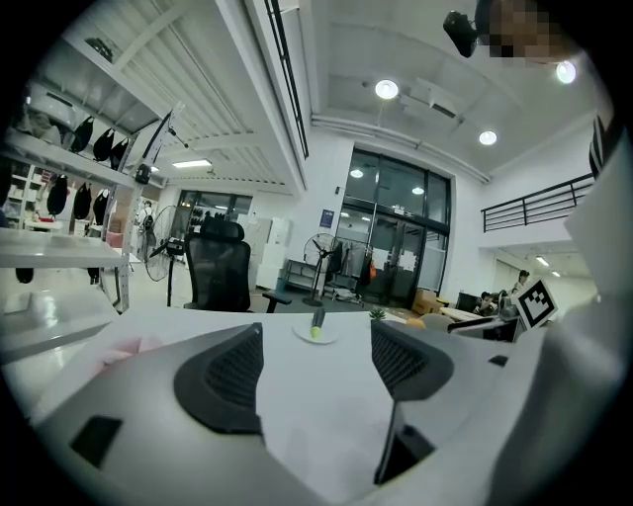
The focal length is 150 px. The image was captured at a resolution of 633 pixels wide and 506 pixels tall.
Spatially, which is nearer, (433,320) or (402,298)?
(433,320)

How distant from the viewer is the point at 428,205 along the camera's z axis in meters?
3.744

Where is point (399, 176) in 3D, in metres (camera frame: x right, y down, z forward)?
(2.465, -2.254, 3.825)

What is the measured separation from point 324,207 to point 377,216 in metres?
1.430

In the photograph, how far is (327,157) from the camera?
11.918 feet

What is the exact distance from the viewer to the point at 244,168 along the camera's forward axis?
118.00 inches

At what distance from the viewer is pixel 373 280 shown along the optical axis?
3664 mm

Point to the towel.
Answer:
(127, 347)

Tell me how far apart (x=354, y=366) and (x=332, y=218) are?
3.460 meters

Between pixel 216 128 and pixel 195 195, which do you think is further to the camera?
pixel 195 195

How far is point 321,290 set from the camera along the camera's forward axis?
3.424 m

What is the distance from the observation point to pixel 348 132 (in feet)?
11.802

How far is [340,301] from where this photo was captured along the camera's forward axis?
3.295 metres

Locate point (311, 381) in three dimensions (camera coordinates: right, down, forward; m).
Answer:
(-0.010, 0.270, 0.251)

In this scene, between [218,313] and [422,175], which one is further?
[422,175]

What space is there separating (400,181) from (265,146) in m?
3.806

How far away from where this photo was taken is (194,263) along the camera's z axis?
30.49 inches

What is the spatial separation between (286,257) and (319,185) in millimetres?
2006
